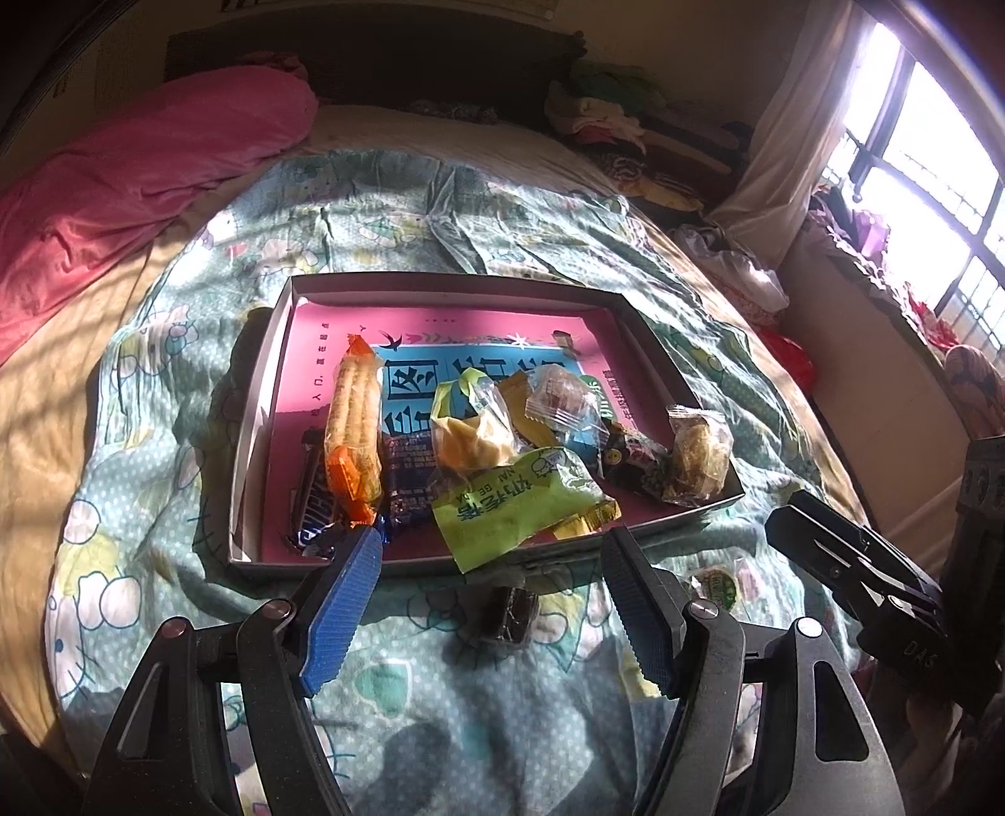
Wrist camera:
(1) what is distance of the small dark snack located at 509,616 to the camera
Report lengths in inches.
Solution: 6.6 in.
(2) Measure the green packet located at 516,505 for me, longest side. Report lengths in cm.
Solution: 7.6 cm.
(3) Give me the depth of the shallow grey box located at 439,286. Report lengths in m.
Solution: 0.307 m.
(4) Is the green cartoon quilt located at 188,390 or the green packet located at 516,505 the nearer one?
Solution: The green packet.
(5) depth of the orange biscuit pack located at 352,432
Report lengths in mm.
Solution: 161 mm.
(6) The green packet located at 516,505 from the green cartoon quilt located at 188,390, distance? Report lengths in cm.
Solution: 23.8 cm.
